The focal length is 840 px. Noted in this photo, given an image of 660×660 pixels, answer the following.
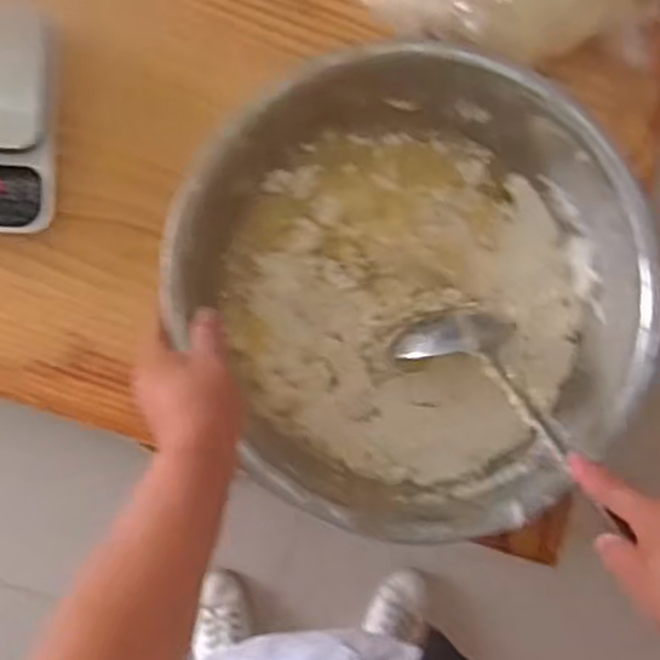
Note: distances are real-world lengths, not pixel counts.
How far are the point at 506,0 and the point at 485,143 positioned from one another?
11.0 cm

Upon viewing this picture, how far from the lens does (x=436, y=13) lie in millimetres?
661

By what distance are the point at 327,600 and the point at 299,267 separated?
2.551 ft

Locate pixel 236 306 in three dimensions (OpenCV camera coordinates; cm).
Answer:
(-6.7, -1.6, 60.9)

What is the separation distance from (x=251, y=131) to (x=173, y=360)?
16.0cm

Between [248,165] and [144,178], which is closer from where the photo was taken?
[248,165]

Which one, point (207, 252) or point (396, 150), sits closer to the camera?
point (207, 252)

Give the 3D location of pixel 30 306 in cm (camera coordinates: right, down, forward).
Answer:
(-21.9, -1.7, 61.5)

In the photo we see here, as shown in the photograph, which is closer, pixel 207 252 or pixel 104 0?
pixel 207 252

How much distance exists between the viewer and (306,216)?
0.62 meters

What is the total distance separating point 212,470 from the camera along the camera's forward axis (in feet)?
1.56

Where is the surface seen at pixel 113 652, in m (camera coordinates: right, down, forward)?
(-0.093, 0.138, 0.350)

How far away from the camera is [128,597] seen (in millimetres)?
371

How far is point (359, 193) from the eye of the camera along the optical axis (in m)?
0.63

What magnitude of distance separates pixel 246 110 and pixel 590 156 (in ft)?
0.80

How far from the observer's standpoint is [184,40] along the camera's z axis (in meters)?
0.67

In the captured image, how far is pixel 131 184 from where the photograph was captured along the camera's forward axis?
25.52 inches

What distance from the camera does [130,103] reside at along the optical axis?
2.156 feet

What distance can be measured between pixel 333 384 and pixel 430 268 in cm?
11.2

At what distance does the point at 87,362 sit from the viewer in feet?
2.01

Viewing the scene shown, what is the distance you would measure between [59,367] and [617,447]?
121.1 cm
